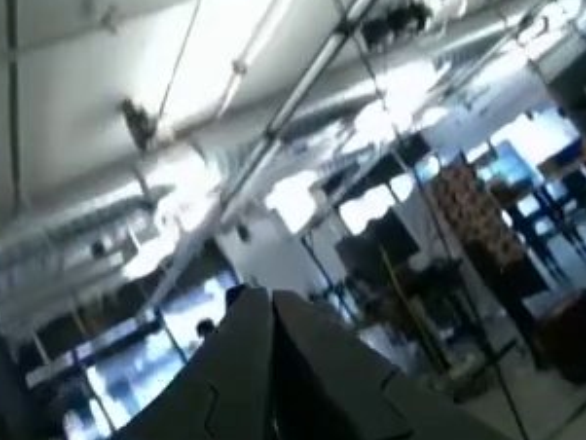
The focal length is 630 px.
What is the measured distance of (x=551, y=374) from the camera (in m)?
4.433

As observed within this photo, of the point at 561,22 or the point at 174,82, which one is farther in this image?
the point at 561,22

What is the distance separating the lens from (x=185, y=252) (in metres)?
5.076

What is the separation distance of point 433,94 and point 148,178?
2416mm

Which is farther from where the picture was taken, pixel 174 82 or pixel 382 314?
pixel 382 314

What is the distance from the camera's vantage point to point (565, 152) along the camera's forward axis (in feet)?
16.688

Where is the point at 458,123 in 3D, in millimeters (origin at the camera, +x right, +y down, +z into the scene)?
(1311, -780, 5258)

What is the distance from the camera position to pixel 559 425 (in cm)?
364.1

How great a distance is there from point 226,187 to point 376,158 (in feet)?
4.120

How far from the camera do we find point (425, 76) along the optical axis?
5301 mm

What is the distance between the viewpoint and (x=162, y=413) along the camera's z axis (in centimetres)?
6.3

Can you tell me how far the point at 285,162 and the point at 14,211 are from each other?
7.186 feet

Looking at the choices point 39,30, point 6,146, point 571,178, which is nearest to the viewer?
point 39,30

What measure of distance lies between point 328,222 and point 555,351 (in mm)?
1973

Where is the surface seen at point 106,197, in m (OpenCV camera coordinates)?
(-1.472, -0.176, 4.821)

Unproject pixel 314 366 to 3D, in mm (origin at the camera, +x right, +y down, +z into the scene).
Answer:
(2, 18, 78)

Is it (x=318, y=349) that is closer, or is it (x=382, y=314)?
(x=318, y=349)

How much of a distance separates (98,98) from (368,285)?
2.659 meters

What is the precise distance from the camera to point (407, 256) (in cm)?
530.7

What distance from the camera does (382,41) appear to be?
4972 millimetres

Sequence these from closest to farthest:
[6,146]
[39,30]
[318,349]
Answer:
[318,349] < [39,30] < [6,146]

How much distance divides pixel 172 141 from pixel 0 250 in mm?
1584

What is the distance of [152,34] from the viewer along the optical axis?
11.911ft
